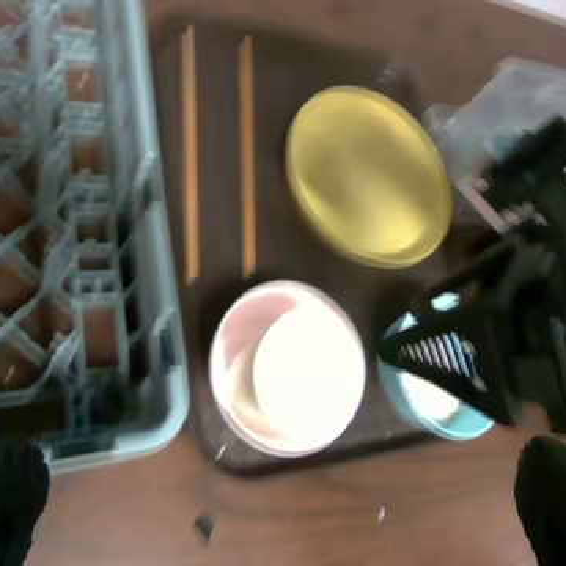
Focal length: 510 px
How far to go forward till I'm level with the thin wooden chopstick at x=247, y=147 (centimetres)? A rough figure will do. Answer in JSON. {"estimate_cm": 39}
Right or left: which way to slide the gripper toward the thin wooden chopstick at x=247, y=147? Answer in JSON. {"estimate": "left"}
